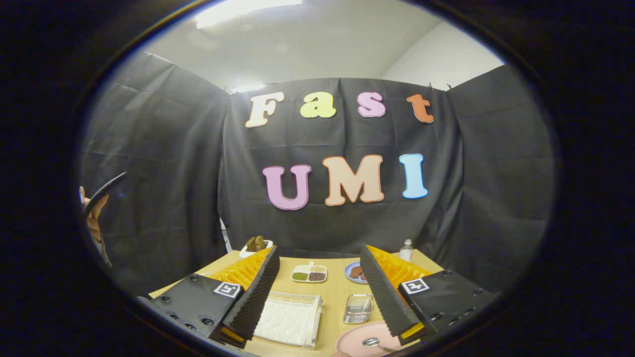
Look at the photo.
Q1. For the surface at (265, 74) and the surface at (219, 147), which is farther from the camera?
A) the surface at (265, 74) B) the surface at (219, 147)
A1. A

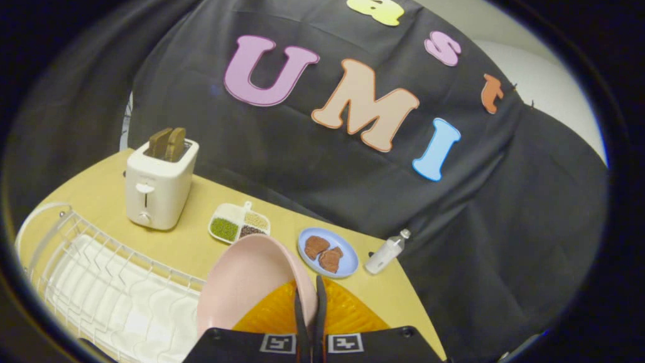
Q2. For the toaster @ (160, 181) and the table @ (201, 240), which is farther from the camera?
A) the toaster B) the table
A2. B

